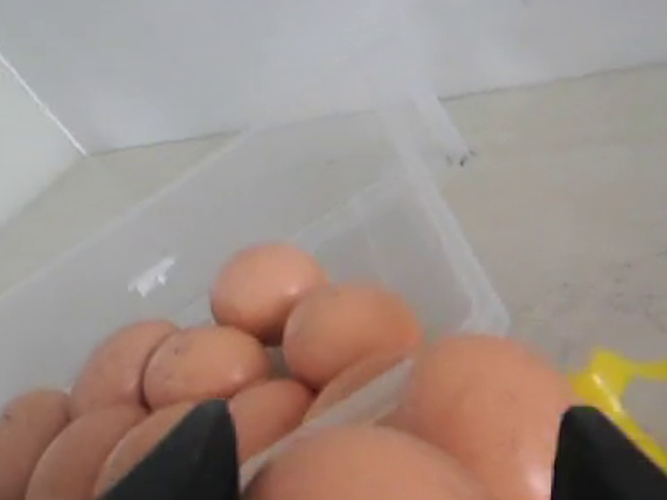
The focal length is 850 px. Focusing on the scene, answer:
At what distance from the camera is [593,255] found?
0.309m

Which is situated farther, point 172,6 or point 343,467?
point 172,6

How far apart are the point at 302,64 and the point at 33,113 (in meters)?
0.498

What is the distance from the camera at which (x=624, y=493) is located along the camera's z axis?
0.090 meters

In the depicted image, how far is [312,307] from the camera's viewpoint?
0.298m

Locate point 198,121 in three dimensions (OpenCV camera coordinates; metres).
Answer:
(-0.116, -0.111, 0.752)

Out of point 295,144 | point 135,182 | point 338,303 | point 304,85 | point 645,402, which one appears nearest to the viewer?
point 645,402

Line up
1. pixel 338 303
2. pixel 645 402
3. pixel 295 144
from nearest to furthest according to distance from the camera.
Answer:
pixel 645 402, pixel 338 303, pixel 295 144

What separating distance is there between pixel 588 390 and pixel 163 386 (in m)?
0.187

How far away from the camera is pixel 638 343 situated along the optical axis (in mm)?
261

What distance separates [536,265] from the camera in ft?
1.067

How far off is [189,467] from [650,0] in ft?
1.119

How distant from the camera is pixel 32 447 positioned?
14.42 inches

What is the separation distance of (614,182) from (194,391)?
18.4 cm

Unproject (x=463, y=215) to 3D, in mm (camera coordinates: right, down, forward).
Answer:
(60, -16, 391)

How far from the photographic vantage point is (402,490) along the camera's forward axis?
9.7 cm

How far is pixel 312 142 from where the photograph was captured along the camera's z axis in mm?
436

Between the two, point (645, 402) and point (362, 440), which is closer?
point (362, 440)

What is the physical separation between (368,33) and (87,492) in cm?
31.2

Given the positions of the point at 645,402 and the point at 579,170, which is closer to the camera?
the point at 645,402

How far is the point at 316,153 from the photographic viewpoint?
1.441 feet

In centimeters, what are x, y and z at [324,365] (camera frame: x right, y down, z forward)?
(-0.3, 3.8, 28.1)

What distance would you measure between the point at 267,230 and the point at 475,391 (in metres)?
0.289
